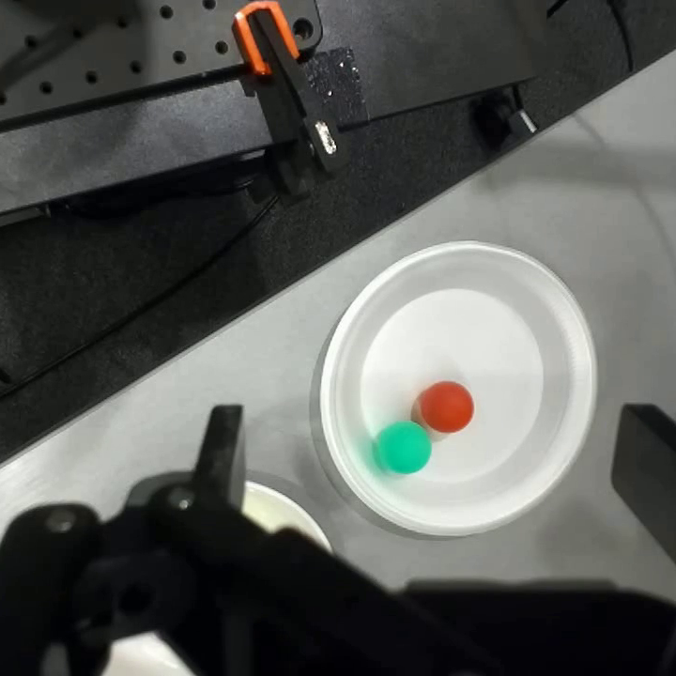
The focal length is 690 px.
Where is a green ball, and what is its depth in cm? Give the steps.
Pixel: (404, 448)
Endpoints: (372, 447), (431, 447)
Size in pixels = 431 - 372 = 59 px
True size: about 4.3 cm
Depth = focal length * true size / size in pixels = 690 * 4.3 / 59 = 50.3 cm
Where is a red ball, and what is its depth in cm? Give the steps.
Pixel: (447, 407)
Endpoints: (416, 404), (474, 409)
Size in pixels = sqrt((474 - 416)^2 + (409 - 404)^2) = 58 px
True size: about 4.2 cm
Depth = focal length * true size / size in pixels = 690 * 4.2 / 58 = 50.0 cm
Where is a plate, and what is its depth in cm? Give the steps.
Pixel: (498, 329)
Endpoints: (369, 507), (547, 269)
Size in pixels = sqrt((547 - 369)^2 + (507 - 269)^2) = 297 px
True size: about 22.3 cm
Depth = focal length * true size / size in pixels = 690 * 22.3 / 297 = 51.8 cm
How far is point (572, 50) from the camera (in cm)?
141.9
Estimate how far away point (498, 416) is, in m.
0.546
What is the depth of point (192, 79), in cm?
46.1
